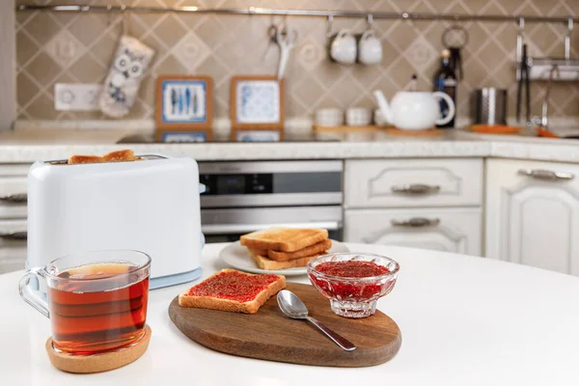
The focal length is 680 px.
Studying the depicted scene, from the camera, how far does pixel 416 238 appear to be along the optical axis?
230cm

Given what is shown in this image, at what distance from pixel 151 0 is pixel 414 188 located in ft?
4.30

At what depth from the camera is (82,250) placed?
2.81ft

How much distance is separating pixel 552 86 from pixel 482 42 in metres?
0.37

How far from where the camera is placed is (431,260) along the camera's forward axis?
3.59ft

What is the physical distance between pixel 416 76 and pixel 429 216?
2.69 ft

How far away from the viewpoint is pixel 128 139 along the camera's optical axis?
2.28 metres

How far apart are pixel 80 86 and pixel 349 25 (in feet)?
3.69

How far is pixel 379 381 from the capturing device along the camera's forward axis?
0.64 metres

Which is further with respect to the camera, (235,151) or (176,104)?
(176,104)

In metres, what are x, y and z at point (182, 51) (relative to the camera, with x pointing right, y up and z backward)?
(-0.43, 0.57, -2.77)

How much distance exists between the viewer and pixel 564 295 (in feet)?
2.97

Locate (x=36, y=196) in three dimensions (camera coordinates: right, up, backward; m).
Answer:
(-0.31, 0.00, -0.83)

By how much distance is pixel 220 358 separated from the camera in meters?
0.70

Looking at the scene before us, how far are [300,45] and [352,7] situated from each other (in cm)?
27

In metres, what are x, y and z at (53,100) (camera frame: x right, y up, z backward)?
(-0.94, 0.37, -2.72)

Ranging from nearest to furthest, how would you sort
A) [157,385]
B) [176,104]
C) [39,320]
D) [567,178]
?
[157,385], [39,320], [567,178], [176,104]

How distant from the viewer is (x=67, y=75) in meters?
2.72

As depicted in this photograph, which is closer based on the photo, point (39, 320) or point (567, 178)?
point (39, 320)

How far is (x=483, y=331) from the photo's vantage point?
2.52 ft

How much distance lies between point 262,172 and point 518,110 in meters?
1.30

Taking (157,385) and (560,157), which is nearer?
(157,385)

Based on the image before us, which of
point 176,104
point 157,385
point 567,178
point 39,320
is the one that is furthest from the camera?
point 176,104
